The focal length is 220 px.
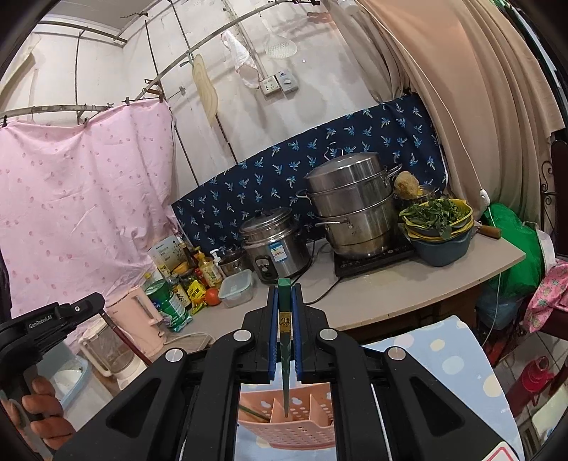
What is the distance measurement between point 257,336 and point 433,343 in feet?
1.570

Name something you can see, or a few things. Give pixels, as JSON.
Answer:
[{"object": "divided basket", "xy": [287, 428]}, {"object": "green chopstick", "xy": [284, 340]}]

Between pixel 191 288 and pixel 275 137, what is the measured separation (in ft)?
2.833

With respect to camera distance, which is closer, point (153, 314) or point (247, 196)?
point (153, 314)

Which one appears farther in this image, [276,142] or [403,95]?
[276,142]

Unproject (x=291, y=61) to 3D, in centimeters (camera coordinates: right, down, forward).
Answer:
(3.3, -93.2, 88.1)

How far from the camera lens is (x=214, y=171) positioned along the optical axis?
116.7cm

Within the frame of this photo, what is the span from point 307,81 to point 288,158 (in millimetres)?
451

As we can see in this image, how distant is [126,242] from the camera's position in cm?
85.3

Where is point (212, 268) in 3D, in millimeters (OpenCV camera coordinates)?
(-367, 151, 1052)

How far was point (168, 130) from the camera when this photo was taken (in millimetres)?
1069

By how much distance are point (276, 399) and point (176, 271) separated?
95.2 cm

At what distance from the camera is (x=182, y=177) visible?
3.985 ft

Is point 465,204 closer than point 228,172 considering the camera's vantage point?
Yes

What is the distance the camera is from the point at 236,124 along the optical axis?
1.055 meters

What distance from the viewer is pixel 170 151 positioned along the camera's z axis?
1113 mm

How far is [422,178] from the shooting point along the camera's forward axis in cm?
79.1

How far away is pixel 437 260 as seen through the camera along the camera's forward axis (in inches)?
21.01
